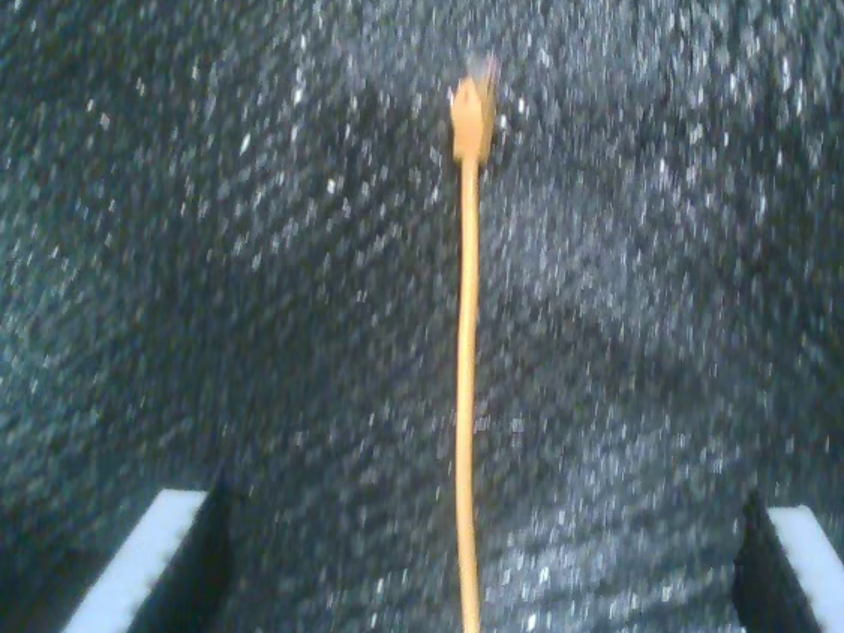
Query: In this image, is the plug narrower than 38 mm?
[A] No
[B] Yes
Result: [B]
Query: If you measured the plug with a tape, what would you get along its longest side?
[A] 18 mm
[B] 36 mm
[C] 73 mm
[D] 146 mm
Result: [B]
Query: Give the depth of the plug relative to the camera.
[A] 340 mm
[B] 633 mm
Result: [A]
